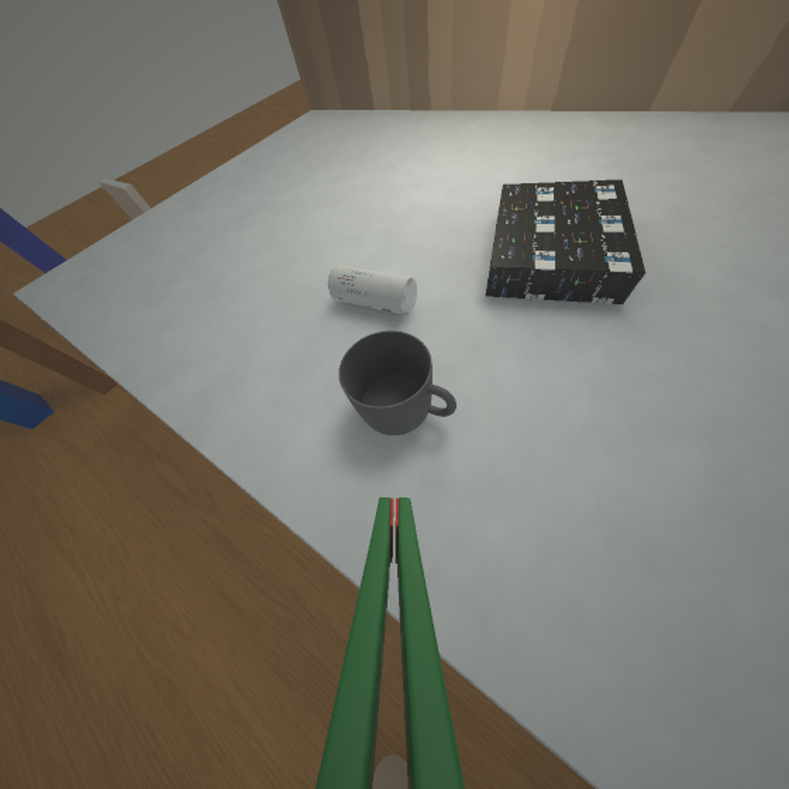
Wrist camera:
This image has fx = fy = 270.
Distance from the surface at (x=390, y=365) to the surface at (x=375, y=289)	124 mm
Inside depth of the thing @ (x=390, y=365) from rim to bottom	77 mm
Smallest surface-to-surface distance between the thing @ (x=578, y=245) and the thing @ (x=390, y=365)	175 mm
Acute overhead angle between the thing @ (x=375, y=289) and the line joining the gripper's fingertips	24 degrees
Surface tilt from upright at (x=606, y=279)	0 degrees
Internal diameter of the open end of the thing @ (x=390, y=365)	94 mm
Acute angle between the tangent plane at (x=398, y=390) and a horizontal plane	0 degrees
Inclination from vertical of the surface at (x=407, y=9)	0 degrees
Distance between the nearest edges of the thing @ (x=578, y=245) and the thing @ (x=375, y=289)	102 mm
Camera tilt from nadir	31 degrees
